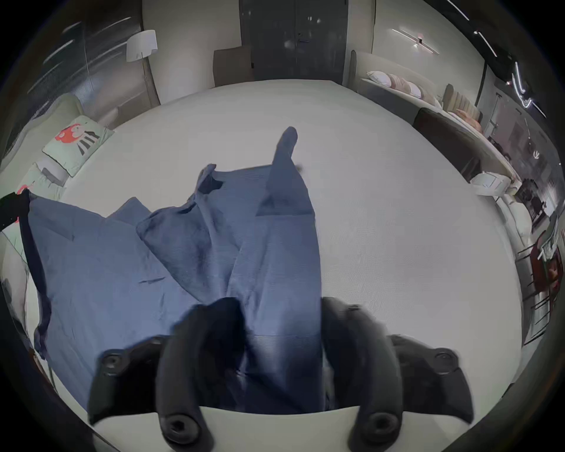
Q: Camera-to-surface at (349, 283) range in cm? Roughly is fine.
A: Relative to the camera, the surface at (349, 283) sits at a depth of 13 cm.
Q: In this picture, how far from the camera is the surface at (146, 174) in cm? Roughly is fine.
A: The depth of the surface at (146, 174) is 23 cm.
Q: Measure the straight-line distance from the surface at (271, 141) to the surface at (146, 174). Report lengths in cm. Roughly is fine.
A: The Euclidean distance from the surface at (271, 141) to the surface at (146, 174) measures 23 cm.
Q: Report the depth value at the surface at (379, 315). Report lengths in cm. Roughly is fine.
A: The surface at (379, 315) lies at roughly 11 cm from the camera.
